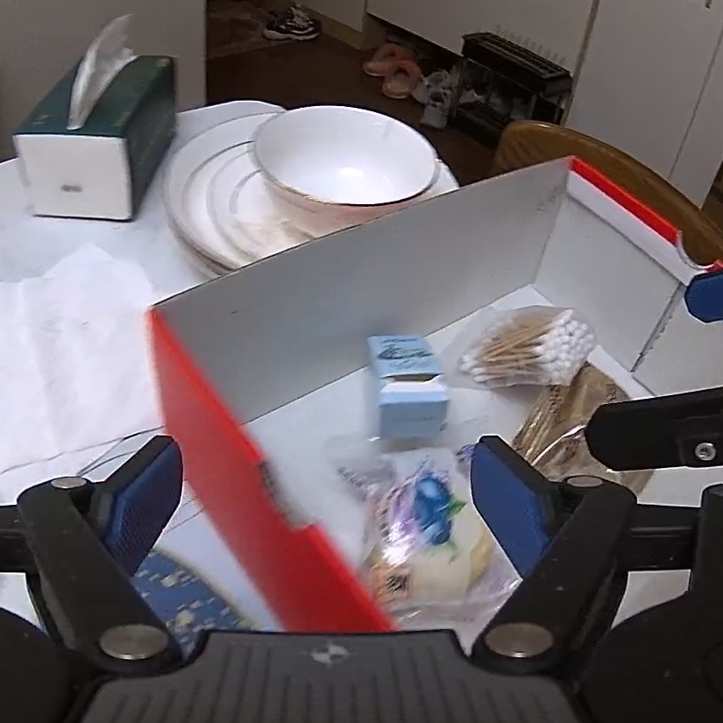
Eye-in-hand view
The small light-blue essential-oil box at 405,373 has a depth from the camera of 11.5 in.
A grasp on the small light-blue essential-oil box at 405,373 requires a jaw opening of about 1.3 in.
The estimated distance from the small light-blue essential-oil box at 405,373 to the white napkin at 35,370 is 8.5 in.
